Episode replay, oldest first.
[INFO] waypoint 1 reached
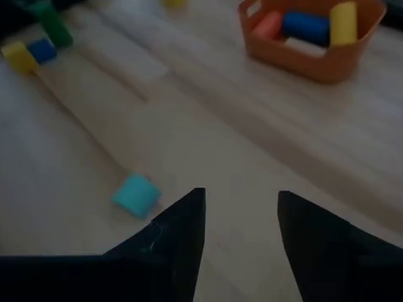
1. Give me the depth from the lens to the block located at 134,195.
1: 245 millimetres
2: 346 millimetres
1
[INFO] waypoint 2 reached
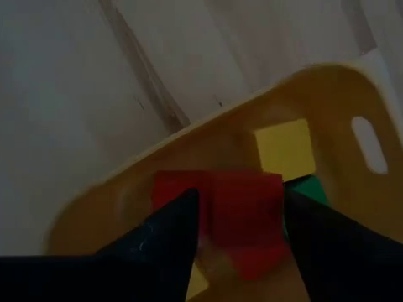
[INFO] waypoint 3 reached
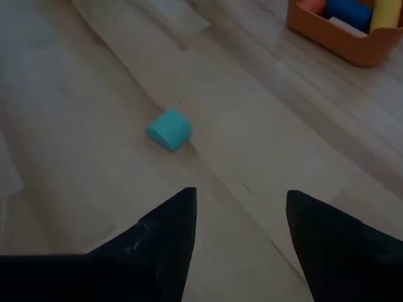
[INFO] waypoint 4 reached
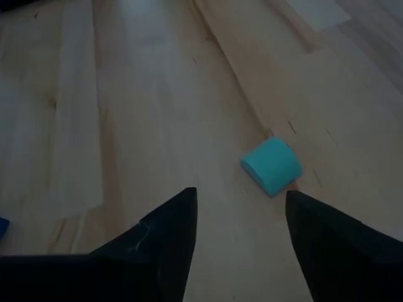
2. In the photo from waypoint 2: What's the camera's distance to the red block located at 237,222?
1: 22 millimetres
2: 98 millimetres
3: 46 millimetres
2
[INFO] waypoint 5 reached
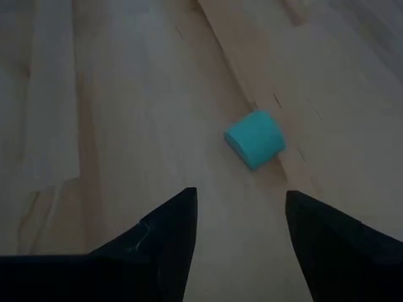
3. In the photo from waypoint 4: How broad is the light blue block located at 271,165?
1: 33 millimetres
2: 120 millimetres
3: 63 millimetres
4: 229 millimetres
1
